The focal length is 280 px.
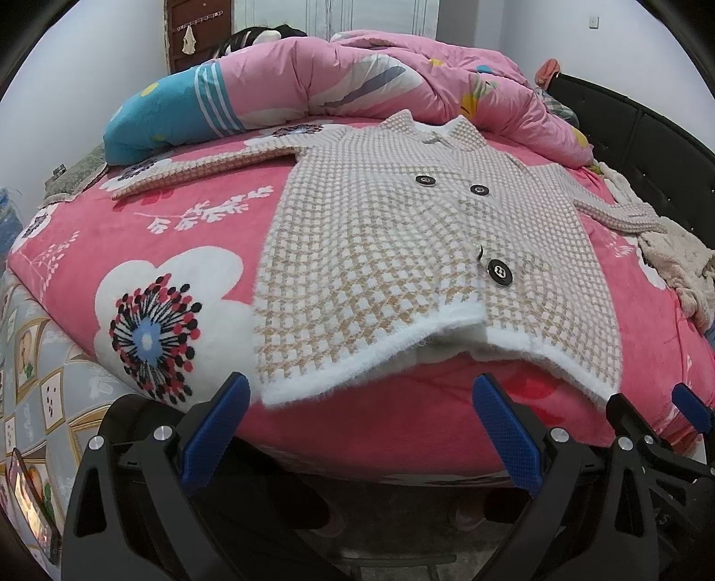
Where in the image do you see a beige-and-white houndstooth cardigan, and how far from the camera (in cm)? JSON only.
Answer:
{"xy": [402, 233], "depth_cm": 24.6}

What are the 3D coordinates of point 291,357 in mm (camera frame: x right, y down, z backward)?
(-46, 39, -180)

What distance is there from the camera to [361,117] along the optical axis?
0.639 m

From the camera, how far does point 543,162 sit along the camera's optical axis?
0.548 meters

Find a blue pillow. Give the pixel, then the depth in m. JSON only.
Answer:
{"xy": [157, 116], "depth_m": 0.426}

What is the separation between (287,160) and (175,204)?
0.193 m

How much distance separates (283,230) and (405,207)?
129 millimetres

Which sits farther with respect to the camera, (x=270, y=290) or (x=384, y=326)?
(x=270, y=290)

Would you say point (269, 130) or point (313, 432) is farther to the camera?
point (269, 130)

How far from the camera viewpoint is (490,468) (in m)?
0.182

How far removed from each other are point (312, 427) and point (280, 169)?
35.8 cm

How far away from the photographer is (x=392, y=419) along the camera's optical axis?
0.612 ft

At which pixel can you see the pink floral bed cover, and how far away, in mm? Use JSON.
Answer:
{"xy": [179, 224], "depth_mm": 286}

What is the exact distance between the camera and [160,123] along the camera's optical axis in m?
0.443

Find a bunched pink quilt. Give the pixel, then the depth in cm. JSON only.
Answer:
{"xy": [358, 76], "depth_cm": 52.3}

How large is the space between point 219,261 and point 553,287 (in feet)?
1.047

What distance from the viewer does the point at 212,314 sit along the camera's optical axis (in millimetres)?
206

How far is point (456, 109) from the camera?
583mm

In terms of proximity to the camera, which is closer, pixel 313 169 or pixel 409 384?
pixel 409 384

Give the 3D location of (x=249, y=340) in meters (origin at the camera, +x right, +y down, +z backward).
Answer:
(-0.084, 0.031, -0.197)

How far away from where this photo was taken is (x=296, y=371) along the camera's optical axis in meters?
0.174
